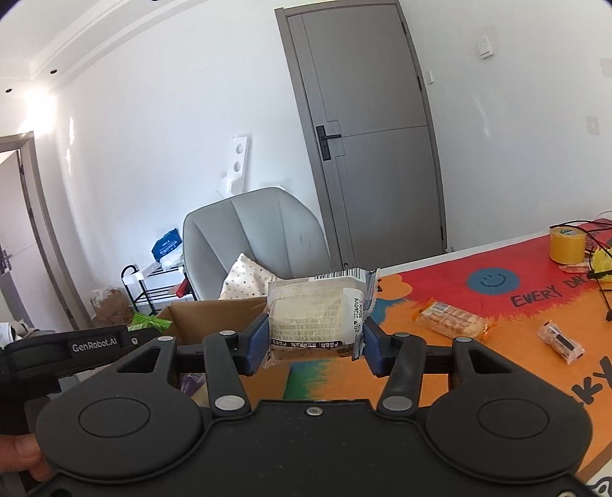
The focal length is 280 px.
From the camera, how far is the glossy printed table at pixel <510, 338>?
I'd say 0.28 metres.
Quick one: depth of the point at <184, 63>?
The point at <184, 63> sits about 1.54 metres away.
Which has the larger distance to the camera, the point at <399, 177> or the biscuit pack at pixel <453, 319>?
The point at <399, 177> is more distant.
